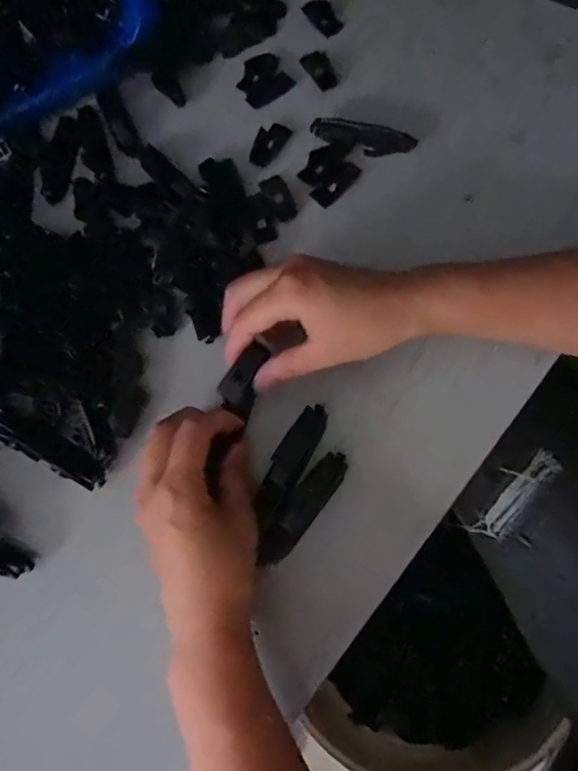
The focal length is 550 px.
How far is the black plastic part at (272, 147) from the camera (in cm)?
43.7
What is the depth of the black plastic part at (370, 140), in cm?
42.6
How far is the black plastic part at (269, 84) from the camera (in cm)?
45.8
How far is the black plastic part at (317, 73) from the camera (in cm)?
45.6
